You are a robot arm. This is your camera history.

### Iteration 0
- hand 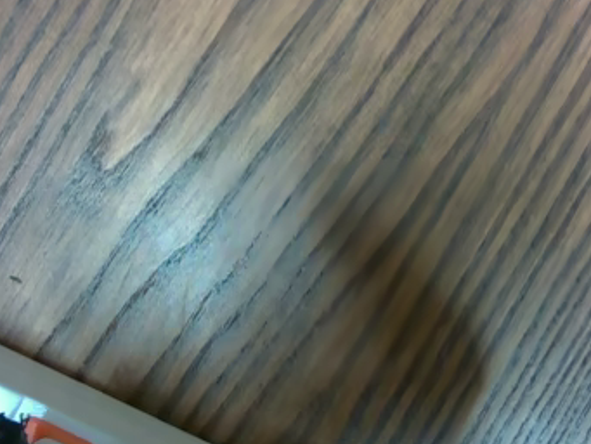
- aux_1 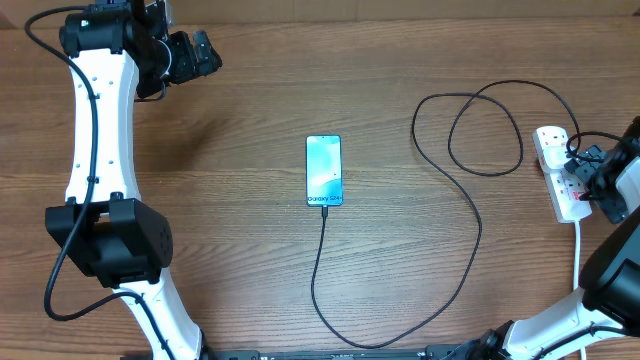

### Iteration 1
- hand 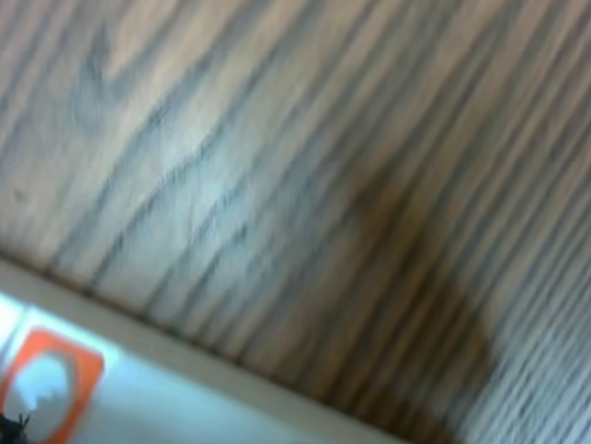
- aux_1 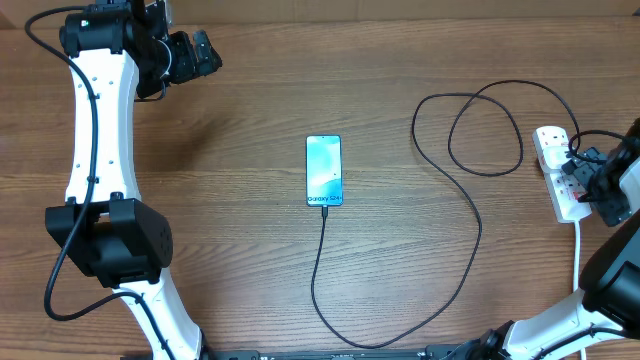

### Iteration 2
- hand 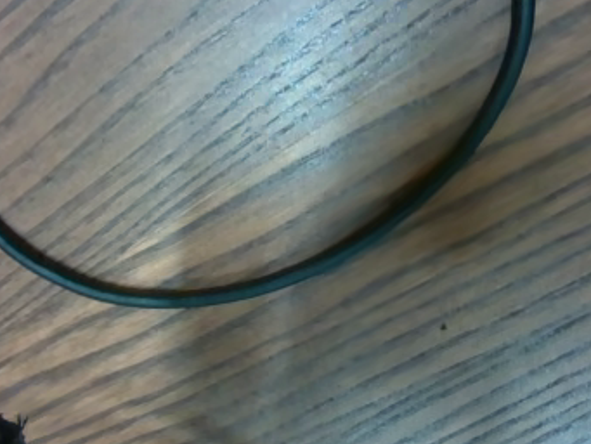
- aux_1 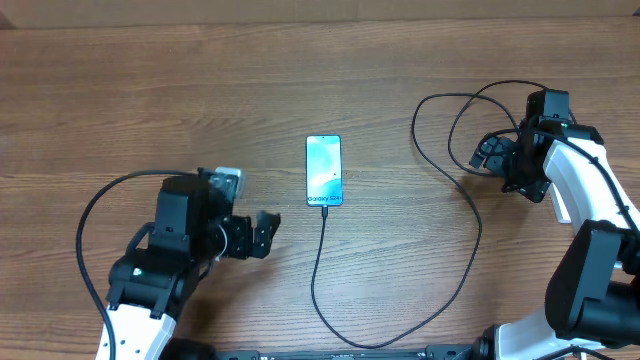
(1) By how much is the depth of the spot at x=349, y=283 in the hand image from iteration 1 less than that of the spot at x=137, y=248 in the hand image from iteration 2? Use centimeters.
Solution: 3.3
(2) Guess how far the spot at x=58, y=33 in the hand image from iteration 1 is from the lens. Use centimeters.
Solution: 12.3
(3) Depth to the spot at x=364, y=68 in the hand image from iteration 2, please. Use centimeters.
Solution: 13.5
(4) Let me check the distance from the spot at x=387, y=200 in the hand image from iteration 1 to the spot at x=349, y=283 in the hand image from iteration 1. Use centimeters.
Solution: 2.0
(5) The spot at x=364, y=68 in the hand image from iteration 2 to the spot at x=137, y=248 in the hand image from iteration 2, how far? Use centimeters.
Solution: 7.6
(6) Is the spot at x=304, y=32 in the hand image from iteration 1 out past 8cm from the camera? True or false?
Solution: True
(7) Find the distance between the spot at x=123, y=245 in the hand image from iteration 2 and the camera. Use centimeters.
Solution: 15.4
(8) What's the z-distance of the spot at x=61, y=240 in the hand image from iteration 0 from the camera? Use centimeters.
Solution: 12.6
